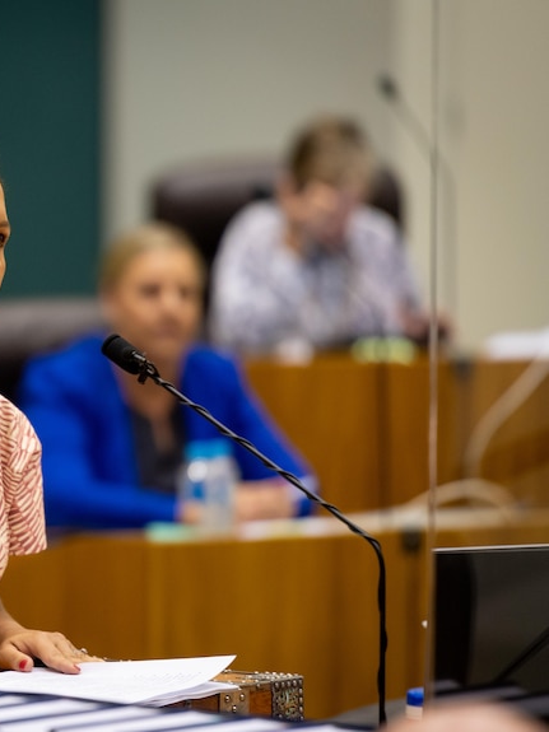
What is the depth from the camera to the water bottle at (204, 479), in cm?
827.3
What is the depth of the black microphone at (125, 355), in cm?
667.4
